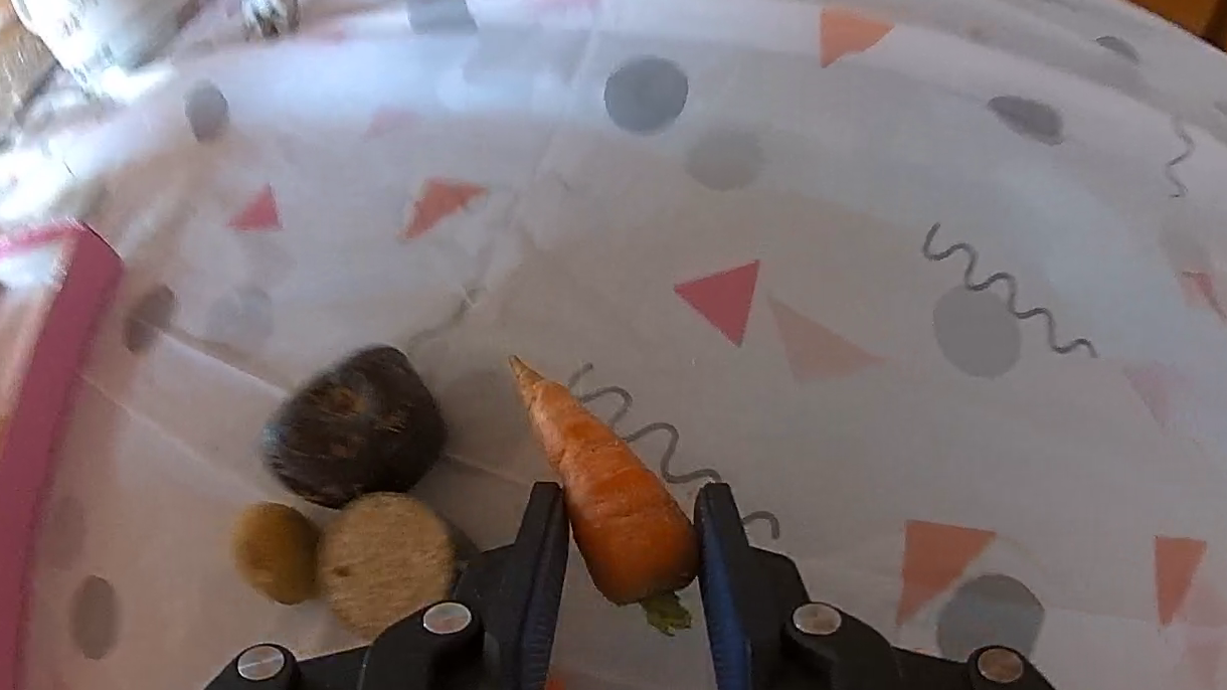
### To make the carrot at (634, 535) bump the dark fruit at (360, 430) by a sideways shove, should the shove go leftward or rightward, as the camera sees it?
Leftward

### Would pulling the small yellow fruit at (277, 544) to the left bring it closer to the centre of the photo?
No

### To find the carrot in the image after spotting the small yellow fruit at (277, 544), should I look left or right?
Right

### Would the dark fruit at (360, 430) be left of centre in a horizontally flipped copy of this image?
No

